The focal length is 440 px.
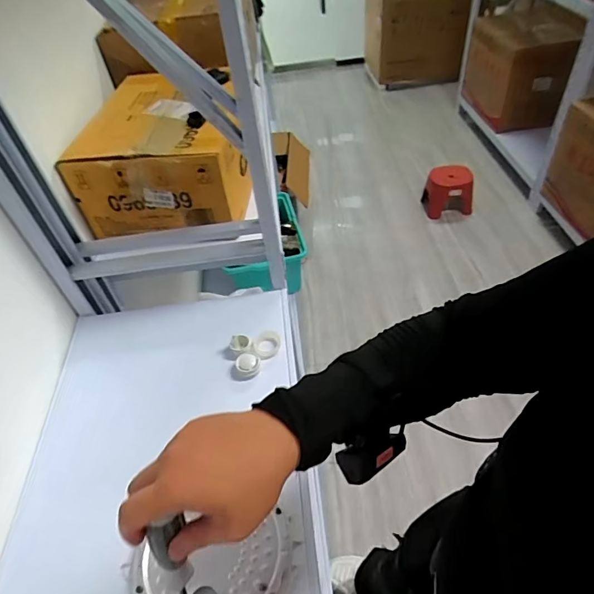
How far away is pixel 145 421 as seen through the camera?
79.0cm

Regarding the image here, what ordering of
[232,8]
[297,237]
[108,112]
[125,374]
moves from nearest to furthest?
[232,8], [125,374], [108,112], [297,237]

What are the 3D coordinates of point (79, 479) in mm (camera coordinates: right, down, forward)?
(-346, 291, 710)

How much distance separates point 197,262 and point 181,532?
55.6cm

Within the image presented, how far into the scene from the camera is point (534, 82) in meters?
2.309

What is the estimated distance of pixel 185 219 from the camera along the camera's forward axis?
944 mm

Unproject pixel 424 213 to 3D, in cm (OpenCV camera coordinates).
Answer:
(76.5, -49.8, 265.9)

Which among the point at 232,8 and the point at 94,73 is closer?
the point at 232,8

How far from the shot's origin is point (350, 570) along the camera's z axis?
1297 millimetres

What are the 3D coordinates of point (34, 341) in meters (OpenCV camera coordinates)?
(-0.456, 0.077, 0.771)

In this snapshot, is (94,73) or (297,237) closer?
(94,73)

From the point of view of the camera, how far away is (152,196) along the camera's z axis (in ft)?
2.992

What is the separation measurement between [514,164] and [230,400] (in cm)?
221.3

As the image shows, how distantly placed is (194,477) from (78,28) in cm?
125.6

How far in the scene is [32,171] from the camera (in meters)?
0.717

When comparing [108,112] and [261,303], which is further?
[108,112]

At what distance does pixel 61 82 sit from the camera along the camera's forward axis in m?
1.320

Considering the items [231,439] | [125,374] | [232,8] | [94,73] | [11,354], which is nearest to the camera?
[231,439]

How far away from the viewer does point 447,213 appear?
241.2 cm

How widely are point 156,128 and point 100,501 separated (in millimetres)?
789

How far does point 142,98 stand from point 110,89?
0.340 meters

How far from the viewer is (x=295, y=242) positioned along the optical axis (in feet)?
6.290

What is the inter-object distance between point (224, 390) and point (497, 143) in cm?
223.3
